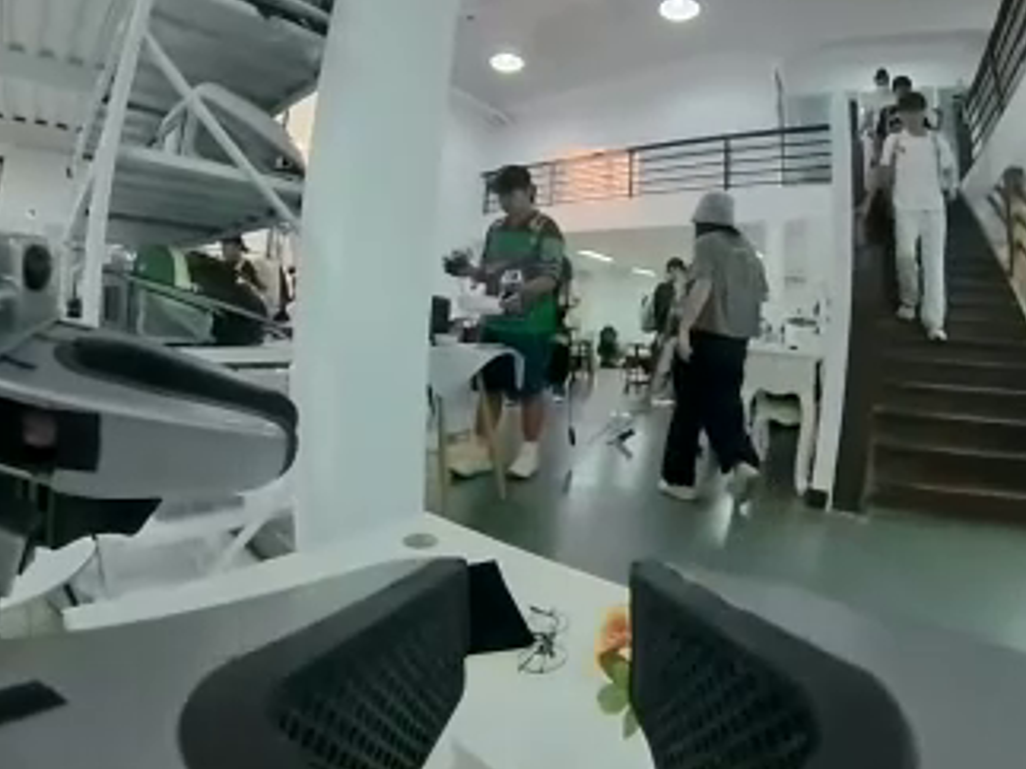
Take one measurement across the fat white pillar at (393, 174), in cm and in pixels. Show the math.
Physical size ≈ 31.4 cm
Edge pixels: (309, 167), (442, 179)
Size in pixels = √((442 − 309)² + (179 − 167)²) = 134 px
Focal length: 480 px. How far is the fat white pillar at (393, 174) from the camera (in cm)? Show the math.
Depth = focal length × physical size ÷ size in pixels = 480 × 31.4 ÷ 134 = 112.5 cm
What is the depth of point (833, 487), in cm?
207.1
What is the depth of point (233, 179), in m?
1.002
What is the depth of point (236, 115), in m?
1.043
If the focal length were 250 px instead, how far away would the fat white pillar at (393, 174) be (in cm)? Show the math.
Depth = focal length × physical size ÷ size in pixels = 250 × 31.4 ÷ 134 = 58.6 cm
